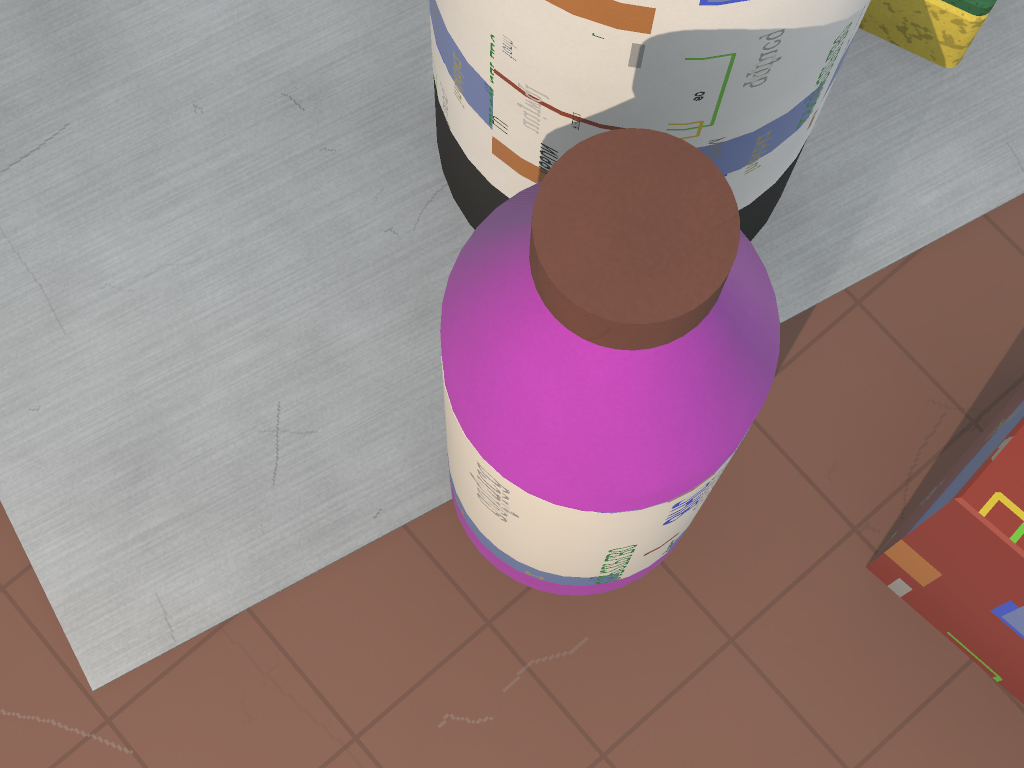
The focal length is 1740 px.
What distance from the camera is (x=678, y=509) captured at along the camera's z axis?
1.056 feet

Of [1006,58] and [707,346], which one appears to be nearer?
[707,346]

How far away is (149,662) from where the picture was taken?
39.3 centimetres

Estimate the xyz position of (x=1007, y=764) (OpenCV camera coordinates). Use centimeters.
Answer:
(11.1, 8.5, 39.1)

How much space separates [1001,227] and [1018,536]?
12.3cm

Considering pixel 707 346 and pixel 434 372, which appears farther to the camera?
pixel 434 372

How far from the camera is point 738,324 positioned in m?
0.279

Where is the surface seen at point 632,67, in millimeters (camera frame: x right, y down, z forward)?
(21, -54, 299)

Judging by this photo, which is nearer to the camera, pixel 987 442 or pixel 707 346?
pixel 707 346

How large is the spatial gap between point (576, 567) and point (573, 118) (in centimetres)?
9.4

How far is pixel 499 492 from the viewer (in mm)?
320

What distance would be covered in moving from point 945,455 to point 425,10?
0.168 m

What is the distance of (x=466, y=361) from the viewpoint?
289 millimetres

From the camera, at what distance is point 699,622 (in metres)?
0.398

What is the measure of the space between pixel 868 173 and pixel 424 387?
0.121 metres

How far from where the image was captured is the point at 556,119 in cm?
32.9

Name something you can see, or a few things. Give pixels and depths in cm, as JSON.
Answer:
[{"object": "bottle", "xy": [602, 361], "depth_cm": 26.6}]

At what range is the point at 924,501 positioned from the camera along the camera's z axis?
398 mm
